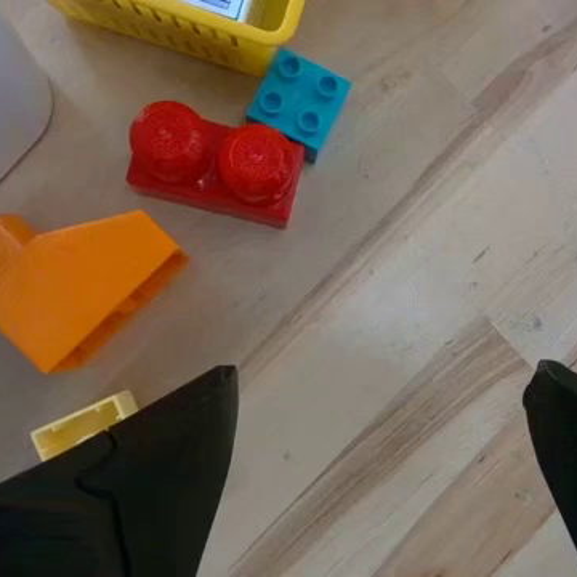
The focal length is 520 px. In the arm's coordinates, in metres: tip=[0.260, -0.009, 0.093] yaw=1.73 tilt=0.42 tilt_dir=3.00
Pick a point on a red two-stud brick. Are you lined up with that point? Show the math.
Red two-stud brick: at (221, 169)
Spot straight below the gripper: (326, 352)
Gap right in the picture ≈ -0.041 m
Gap up in the picture ≈ 0.066 m
Picture right, in the arm's axes = (cos(yaw), sin(yaw)) = (cos(1.73), sin(1.73)) = (-0.159, 0.987)
Picture up, in the arm's axes = (-sin(yaw), cos(yaw)) = (-0.987, -0.159)
Move = gap right · picture right + gap up · picture up = -0.041 · (-0.159, 0.987) + 0.066 · (-0.987, -0.159) = (-0.059, -0.051) m
Goal = tip + move = (0.260, -0.009) + (-0.059, -0.051) = (0.201, -0.060) m
Distance to move = √((-0.059)² + (-0.051)²) = 0.078 m
Lined up (within 0.02 m)? 0.078 ≥ 0.02, so no
